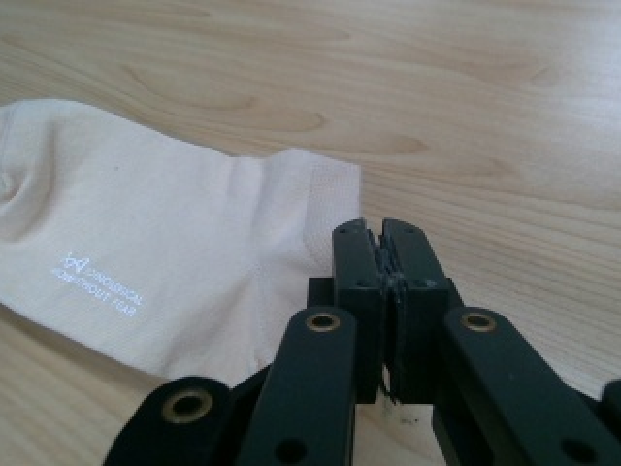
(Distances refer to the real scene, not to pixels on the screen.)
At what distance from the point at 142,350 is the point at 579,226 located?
0.490 ft

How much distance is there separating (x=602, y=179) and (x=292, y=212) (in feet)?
0.404

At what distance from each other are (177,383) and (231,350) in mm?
50

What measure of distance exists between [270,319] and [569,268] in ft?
0.346

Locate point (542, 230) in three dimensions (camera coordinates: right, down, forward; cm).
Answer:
(8.6, -0.1, 15.0)

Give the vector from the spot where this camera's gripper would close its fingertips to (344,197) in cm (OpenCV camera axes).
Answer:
(-0.7, -1.7, 1.0)

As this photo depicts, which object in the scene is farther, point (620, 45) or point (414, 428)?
point (620, 45)

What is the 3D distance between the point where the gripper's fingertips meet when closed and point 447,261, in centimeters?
5.2

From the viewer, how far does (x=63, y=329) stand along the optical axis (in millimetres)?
125

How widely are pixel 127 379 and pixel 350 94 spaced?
15.7 cm

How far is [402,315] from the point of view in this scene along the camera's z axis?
0.078m

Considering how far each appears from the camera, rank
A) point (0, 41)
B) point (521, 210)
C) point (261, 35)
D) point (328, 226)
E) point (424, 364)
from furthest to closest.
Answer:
point (0, 41)
point (261, 35)
point (521, 210)
point (328, 226)
point (424, 364)

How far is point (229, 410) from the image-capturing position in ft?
0.189

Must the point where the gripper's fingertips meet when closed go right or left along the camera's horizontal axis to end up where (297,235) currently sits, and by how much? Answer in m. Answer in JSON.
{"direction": "left", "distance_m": 0.020}

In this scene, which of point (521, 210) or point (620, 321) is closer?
point (620, 321)

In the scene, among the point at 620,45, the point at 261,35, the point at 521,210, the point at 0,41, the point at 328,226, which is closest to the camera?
the point at 328,226

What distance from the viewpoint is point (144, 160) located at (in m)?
0.168

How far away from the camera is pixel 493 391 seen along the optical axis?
0.055 m

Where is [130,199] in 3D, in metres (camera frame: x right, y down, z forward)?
(-0.065, -0.012, 0.158)

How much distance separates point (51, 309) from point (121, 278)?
0.022 metres

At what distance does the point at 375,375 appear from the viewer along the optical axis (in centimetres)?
8.0

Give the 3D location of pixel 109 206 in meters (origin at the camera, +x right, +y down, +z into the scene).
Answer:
(-0.072, -0.009, 0.157)

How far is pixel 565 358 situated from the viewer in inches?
4.98

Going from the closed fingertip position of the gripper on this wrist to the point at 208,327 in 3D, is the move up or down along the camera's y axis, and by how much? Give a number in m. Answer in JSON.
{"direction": "down", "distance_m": 0.018}

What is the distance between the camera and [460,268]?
14.9 cm

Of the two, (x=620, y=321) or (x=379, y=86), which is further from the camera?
(x=379, y=86)

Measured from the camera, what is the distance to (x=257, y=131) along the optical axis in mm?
207
